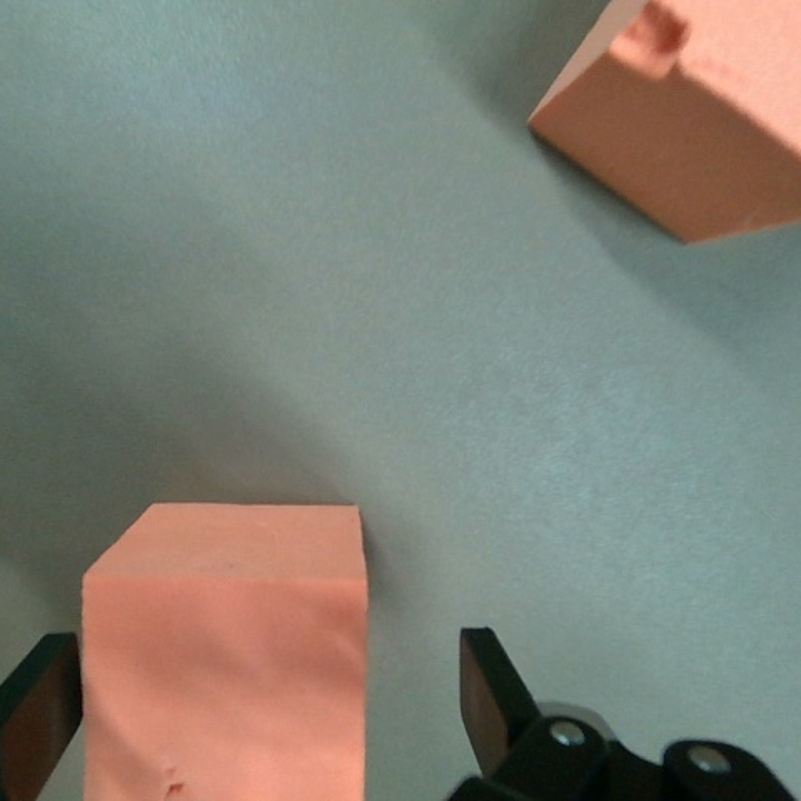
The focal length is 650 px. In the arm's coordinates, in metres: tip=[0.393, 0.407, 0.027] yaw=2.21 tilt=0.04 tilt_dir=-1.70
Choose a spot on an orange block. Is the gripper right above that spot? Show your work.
Orange block: pixel (227, 609)
Going straight down, the gripper lands at: (271, 638)
Offset right in the image ≈ -0.006 m
Offset up in the image ≈ 0.021 m
Image right, in the arm's axes = (cos(yaw), sin(yaw)) = (cos(2.21), sin(2.21)) = (-0.597, 0.803)
Image up, in the arm's axes = (-sin(yaw), cos(yaw)) = (-0.803, -0.597)
Move = offset right × image right + offset up × image up = -0.006 × (-0.597, 0.803) + 0.021 × (-0.803, -0.597) = (-0.013, -0.017) m
New position = tip + move = (0.393, 0.407) + (-0.013, -0.017) = (0.380, 0.390) m
Length of the move = √((-0.013)² + (-0.017)²) = 0.021 m
Lined up (within 0.02 m)? 0.021 ≥ 0.02, so no
